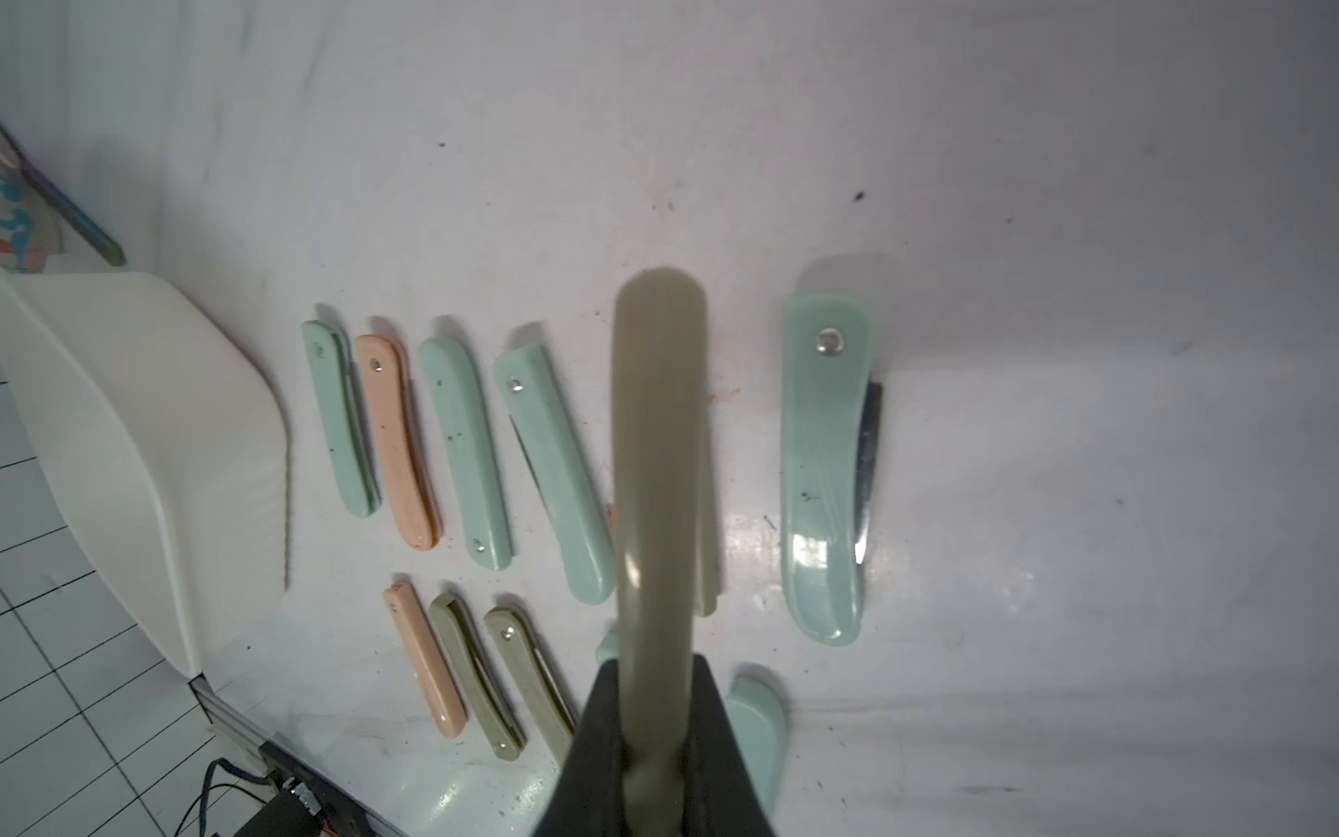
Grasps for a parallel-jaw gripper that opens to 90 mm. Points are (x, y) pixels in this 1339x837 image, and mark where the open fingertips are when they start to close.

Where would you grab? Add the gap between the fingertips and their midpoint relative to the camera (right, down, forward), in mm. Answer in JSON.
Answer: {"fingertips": [[441, 446], [515, 444]], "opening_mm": 45, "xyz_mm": [-73, 10, 198]}

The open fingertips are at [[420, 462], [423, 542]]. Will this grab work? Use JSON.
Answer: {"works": false, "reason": "finger_hits_object"}

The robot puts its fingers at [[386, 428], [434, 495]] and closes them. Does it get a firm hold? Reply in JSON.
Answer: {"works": false, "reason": "finger_hits_object"}

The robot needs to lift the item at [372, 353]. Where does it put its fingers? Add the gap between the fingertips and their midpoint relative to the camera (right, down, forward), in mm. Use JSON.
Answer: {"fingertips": [[369, 430], [445, 451]], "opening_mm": 53, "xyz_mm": [-115, 10, 220]}

